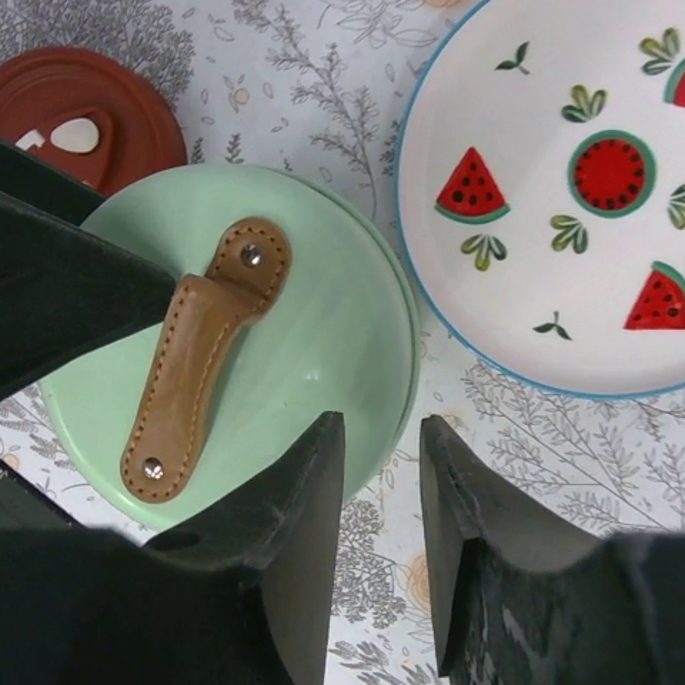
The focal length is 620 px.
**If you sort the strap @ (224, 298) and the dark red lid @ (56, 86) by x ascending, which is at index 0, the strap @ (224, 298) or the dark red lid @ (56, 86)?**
the dark red lid

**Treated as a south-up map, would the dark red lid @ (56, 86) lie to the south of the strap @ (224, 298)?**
yes

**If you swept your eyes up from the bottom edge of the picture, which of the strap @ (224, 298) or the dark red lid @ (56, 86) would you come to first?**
the strap

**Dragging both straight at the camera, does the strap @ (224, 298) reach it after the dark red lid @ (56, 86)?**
no

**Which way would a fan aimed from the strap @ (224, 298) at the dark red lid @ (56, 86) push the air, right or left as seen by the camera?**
left

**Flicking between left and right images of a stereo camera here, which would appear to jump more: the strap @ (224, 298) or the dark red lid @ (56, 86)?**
the strap

